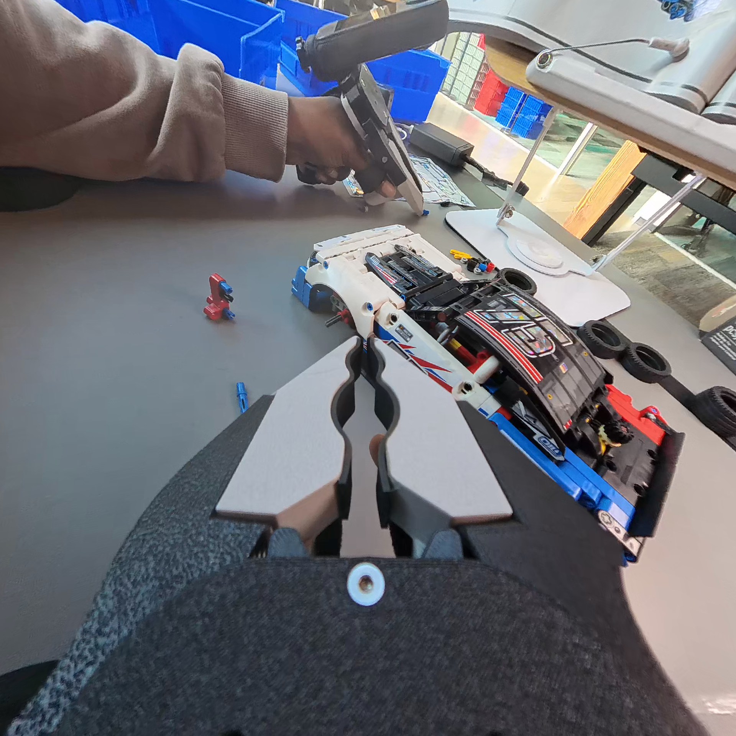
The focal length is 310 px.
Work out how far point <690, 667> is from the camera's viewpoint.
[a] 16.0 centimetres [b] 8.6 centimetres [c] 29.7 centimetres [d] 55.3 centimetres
[a] 16.0 centimetres
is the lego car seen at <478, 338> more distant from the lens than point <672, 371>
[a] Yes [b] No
[b] No
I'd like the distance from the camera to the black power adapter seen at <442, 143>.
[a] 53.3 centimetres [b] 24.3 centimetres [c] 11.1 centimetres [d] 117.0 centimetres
[a] 53.3 centimetres
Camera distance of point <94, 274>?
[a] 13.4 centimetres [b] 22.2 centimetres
[b] 22.2 centimetres
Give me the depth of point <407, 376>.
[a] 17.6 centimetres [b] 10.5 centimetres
[b] 10.5 centimetres
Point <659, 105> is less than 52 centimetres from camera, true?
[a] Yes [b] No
[a] Yes
